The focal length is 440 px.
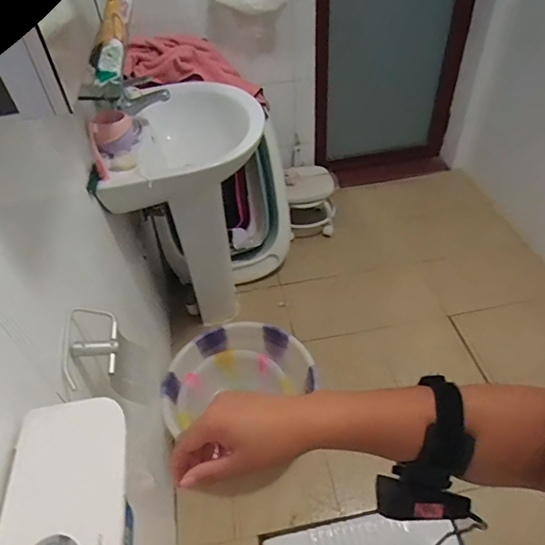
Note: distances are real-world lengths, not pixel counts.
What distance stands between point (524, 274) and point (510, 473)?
50.16 inches

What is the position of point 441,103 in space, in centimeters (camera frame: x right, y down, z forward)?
(73.2, -73.2, 192.2)

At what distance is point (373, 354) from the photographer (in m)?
1.427

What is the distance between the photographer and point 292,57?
1.545m

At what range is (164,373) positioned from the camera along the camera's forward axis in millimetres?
1290

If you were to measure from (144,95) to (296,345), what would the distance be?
808mm

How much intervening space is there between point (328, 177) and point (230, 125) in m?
0.545

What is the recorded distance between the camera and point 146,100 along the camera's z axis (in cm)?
111.2

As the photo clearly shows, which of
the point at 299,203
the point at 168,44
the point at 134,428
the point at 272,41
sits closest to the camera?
the point at 134,428

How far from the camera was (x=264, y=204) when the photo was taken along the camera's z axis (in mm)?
1616

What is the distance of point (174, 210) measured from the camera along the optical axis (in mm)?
1293

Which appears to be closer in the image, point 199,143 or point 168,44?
point 199,143

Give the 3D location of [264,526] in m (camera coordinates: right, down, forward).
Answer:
(-0.021, 0.655, 1.146)

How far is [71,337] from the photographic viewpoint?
745 millimetres

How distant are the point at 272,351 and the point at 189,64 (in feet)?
3.018

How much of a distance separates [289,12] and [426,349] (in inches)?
46.29

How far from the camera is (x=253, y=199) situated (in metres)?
1.613

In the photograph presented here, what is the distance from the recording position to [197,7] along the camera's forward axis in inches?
54.88

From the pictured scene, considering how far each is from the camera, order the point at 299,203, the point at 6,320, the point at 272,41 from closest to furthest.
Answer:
the point at 6,320, the point at 272,41, the point at 299,203

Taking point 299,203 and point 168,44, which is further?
point 299,203

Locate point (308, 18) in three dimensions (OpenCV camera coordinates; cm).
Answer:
(12.3, -86.7, 151.4)

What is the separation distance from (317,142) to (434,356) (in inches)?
37.66

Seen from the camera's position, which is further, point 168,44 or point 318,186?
point 318,186
